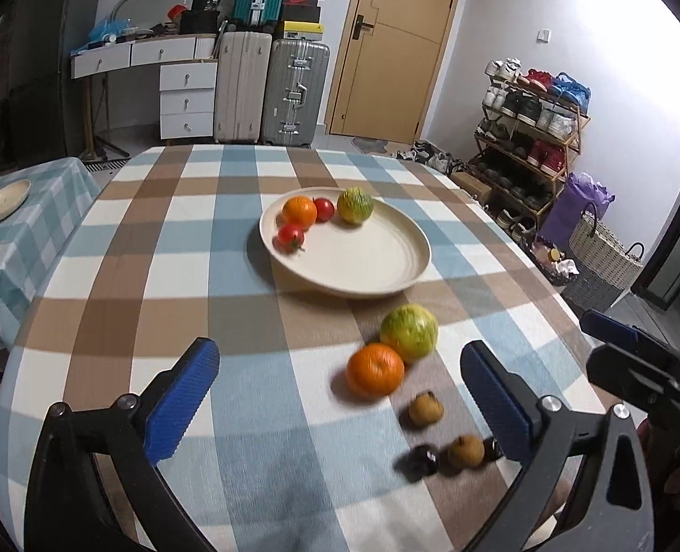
measured depth of the spot at (420, 446) (millimetres) = 167
the spot at (503, 204) camera depth (millimetres) = 1523
3D dist the spot at (420, 446) to the spot at (370, 501) (millimetres) = 52
measured depth of the spot at (215, 67) (millimetres) = 1191
camera-nearest of the spot at (252, 452) and the spot at (261, 35) = spot at (252, 452)
distance camera to the spot at (255, 148) (millimetres) = 532
